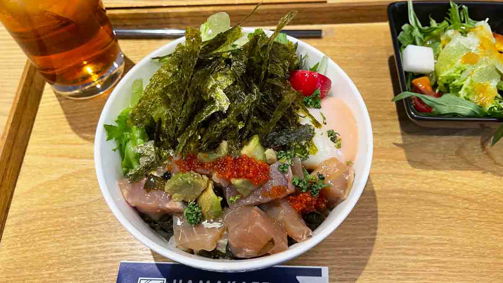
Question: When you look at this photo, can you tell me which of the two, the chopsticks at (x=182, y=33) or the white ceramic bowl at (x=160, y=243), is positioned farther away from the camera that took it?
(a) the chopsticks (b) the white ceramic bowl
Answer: a

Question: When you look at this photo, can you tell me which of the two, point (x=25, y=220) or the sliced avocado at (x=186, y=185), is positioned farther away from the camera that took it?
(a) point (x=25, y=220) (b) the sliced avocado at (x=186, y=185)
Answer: a

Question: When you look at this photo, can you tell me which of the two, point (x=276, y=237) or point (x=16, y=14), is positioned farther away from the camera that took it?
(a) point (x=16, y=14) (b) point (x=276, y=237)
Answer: a

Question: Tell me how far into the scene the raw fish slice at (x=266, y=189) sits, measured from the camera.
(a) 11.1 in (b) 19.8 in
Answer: a

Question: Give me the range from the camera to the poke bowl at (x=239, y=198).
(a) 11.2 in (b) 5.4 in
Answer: a

